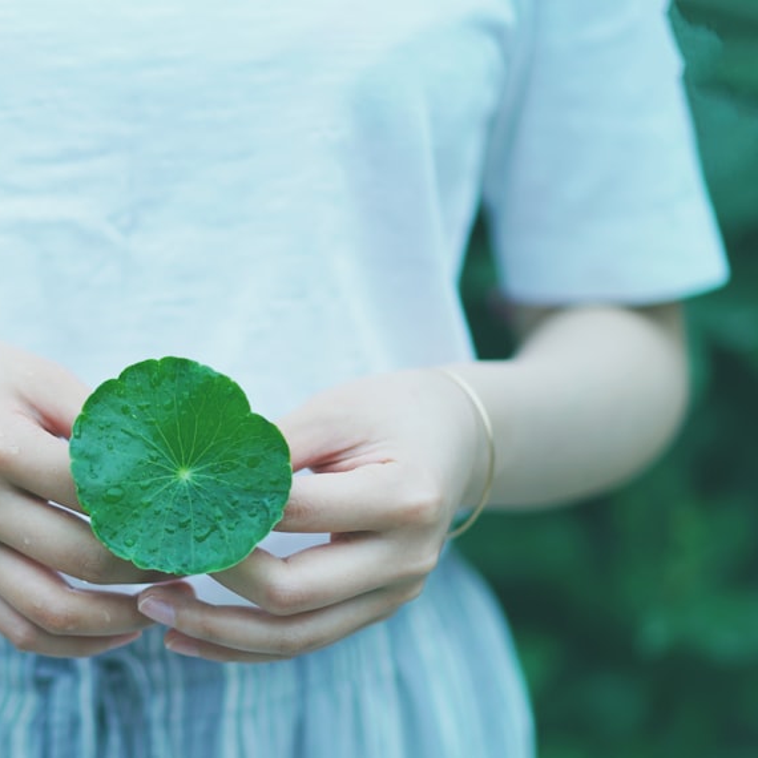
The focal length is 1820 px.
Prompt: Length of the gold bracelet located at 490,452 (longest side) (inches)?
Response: about 2.2 inches

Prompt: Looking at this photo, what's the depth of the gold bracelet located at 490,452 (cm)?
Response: about 71.6 centimeters

